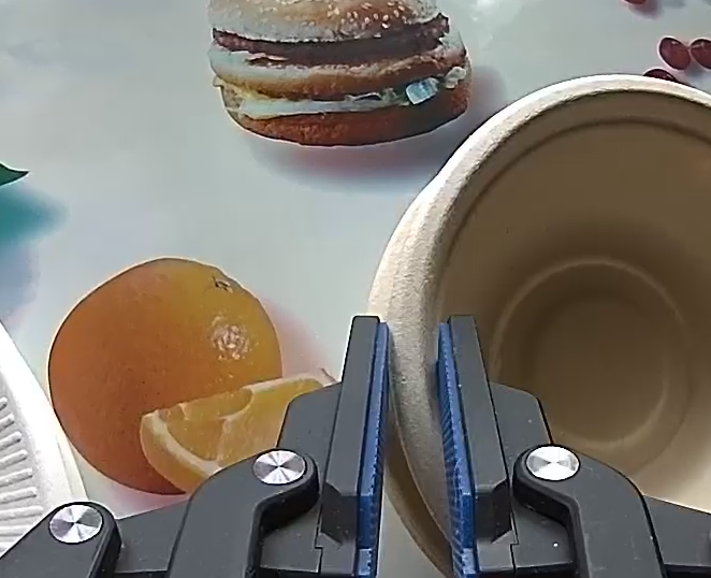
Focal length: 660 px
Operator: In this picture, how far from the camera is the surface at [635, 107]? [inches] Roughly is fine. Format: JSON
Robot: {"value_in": 6}
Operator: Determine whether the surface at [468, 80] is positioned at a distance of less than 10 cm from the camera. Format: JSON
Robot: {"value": false}
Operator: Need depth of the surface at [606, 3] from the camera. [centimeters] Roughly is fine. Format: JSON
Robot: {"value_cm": 26}
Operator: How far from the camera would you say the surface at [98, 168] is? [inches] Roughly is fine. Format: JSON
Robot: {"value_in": 7}
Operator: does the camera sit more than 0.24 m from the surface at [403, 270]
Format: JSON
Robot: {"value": false}
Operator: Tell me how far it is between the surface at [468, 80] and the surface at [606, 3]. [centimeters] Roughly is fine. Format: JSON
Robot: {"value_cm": 10}
